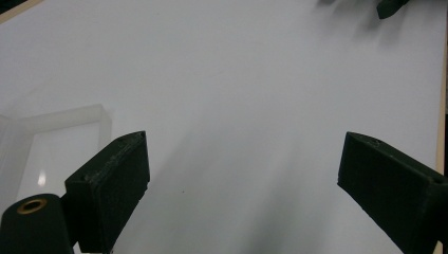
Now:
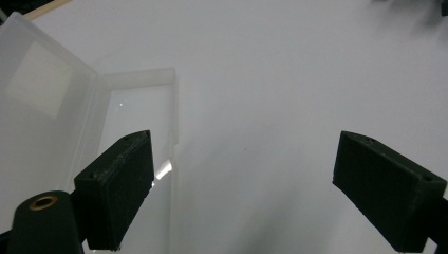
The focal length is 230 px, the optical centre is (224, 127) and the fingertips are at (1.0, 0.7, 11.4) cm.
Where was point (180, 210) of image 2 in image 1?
out of view
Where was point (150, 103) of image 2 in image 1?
[78, 143]
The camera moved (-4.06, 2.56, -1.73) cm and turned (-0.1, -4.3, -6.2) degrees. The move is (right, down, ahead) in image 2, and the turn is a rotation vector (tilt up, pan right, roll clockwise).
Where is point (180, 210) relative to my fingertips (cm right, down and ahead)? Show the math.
In image 1: out of view, so can't triangulate
Depth ~ 16.8 cm
Right of the camera = (x - centre x) * depth / focal length = (180 - 224) * 16.8 / 230 = -3.2 cm
Down from the camera = (y - centre y) * depth / focal length = (210 - 127) * 16.8 / 230 = 6.1 cm
Offset = (right, down, depth) - fingertips = (-3.2, 6.1, 16.8) - (1.0, 0.7, 11.4) = (-4.2, 5.4, 5.4) cm
Would the fingertips close on that exact spot? no
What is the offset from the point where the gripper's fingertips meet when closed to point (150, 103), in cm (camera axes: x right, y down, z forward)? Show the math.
In image 1: (78, 143)
Lens distortion: small
Without the rotation = (78, 143) rotated by (0.1, 4.3, 6.2) degrees = (100, 128)
Shift in x = 100 - 150 = -50 px
Pixels from centre = 100 - 224 = -124 px
Depth = (focal length * move right - pixels from centre * move ahead) / shift = (230 * (-4.06) - (-124) * (-1.73)) / (-50) = (-933.8 - 214.52) / (-50) = -1148.32 / (-50) = 23.0 cm
Right of the camera = (x - centre x) * depth / focal length = (150 - 224) * 23.0 / 230 = -7.4 cm
Down from the camera = (y - centre y) * depth / focal length = (103 - 127) * 23.0 / 230 = -2.4 cm
Offset = (right, down, depth) - fingertips = (-7.4, -2.4, 23.0) - (1.0, 0.7, 11.4) = (-8.4, -3.1, 11.6) cm
Would the fingertips close on that exact spot? no
